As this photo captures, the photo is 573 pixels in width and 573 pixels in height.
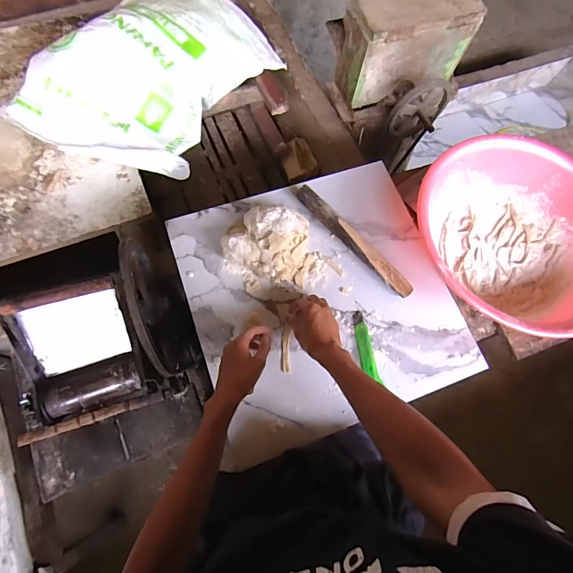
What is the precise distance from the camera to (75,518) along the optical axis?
1.151 metres

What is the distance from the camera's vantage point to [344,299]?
70.6cm

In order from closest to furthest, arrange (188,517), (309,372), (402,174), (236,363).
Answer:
(188,517)
(236,363)
(309,372)
(402,174)

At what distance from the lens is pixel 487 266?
29.47 inches

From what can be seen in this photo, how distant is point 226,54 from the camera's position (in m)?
0.989

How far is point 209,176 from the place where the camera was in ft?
4.020

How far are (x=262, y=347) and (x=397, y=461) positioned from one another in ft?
0.867

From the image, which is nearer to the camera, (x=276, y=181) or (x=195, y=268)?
(x=195, y=268)

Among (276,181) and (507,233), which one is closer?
(507,233)

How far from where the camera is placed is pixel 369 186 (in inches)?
31.08

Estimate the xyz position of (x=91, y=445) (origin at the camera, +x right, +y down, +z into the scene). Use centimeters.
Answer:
(-41.7, 34.3, 78.9)

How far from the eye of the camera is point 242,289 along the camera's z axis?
701 mm

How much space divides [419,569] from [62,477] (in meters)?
0.764

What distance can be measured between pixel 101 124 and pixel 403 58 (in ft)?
2.706

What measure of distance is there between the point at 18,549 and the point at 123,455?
24.7cm

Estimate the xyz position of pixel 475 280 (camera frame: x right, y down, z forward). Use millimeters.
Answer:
(394, -13, 738)

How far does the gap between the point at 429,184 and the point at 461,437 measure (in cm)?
119.9

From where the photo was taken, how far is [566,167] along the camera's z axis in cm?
72.9

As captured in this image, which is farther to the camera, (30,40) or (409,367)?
(30,40)

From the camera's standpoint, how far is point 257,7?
1.256 metres

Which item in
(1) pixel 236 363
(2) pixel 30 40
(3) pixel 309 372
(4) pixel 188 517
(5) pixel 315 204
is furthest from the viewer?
(2) pixel 30 40

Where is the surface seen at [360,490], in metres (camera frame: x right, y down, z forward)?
(0.098, 0.270, 0.471)

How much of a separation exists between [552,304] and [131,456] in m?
0.938
